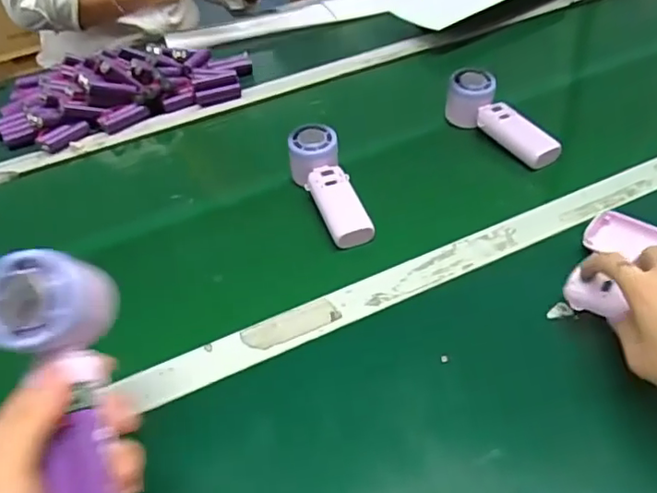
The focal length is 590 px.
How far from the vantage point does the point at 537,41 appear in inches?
40.64

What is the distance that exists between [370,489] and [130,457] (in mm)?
168

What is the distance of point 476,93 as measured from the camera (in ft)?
2.35

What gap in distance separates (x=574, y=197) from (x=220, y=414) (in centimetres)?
42.5

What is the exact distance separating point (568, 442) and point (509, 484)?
0.178 ft

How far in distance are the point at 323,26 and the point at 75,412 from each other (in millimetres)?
842

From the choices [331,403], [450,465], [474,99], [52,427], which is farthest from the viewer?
[474,99]

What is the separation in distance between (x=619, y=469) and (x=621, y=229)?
0.758ft

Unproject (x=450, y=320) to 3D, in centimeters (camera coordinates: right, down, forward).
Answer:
(10.8, 6.5, 52.2)

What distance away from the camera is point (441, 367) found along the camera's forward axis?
0.48 meters

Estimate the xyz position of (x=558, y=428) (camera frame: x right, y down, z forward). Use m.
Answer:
(0.166, 0.132, 0.428)

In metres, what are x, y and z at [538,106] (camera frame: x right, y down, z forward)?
(0.384, -0.256, 1.084)

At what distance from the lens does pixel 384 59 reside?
2.950 feet

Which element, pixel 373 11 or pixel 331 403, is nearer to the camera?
pixel 331 403

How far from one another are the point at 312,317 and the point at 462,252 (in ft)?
0.53

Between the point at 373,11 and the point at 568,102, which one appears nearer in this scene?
the point at 373,11

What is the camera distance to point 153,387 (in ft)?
1.58

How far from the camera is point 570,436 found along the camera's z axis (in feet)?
1.39

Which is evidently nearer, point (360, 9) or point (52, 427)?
point (52, 427)

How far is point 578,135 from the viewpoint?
1.14 meters

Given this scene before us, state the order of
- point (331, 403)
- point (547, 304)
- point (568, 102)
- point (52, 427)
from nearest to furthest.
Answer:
1. point (52, 427)
2. point (331, 403)
3. point (547, 304)
4. point (568, 102)

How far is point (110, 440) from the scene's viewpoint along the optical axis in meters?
0.33

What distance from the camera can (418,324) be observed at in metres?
0.52
